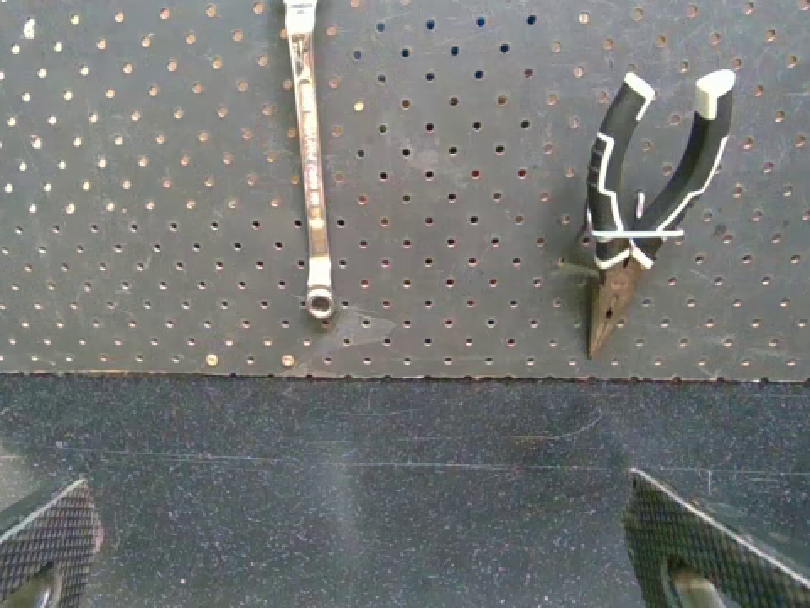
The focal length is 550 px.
1. The gripper tips — how far from the silver wrench?
9.9 in
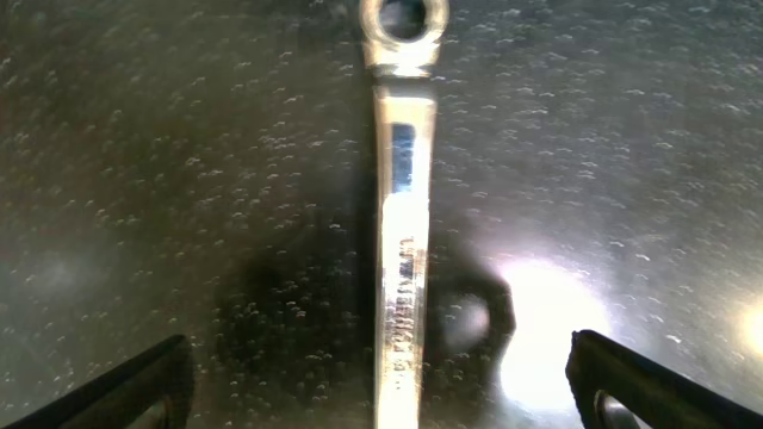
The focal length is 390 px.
2. The gripper tips — how far from the wrench?
3.4 in
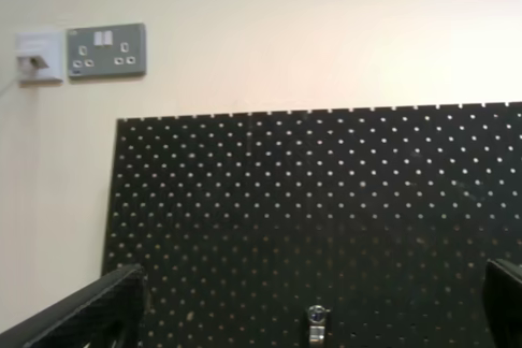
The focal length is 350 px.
3. The gripper tips — how far from the black perforated pegboard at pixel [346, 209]?
12.1 in
